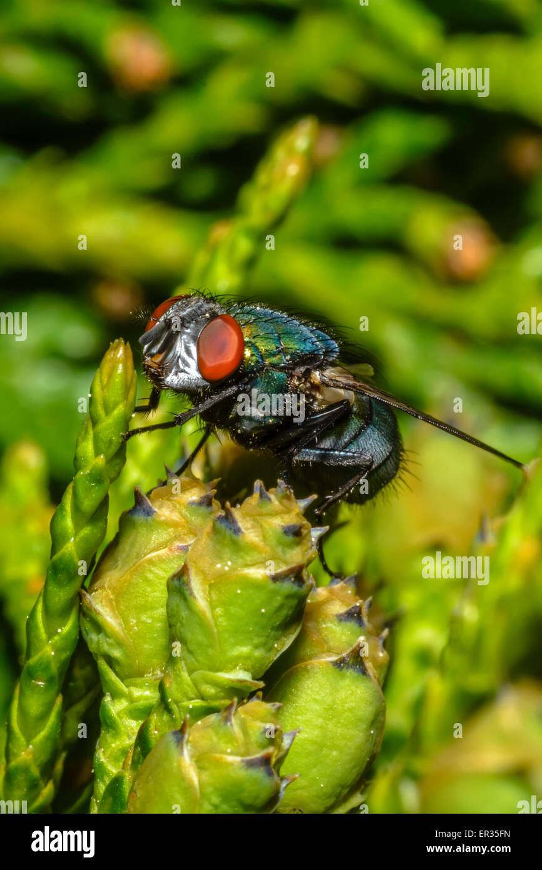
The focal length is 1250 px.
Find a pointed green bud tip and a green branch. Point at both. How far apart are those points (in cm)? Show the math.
Pointed green bud tip: at (325, 691), depth: about 3.0 cm
Green branch: at (66, 587), depth: about 3.2 cm
Difference in the image plane: about 0.7 cm
Depth difference = 3.2 - 3.0 = 0.2 cm
Distance = sqrt(difference in the image plane^2 + depth difference^2) = sqrt(0.7^2 + 0.2^2) = 0.7 cm
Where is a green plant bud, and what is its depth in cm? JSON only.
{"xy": [241, 593], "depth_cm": 2.9}
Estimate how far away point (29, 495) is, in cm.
4.6
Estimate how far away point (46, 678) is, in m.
0.033
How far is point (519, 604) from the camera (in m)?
0.040
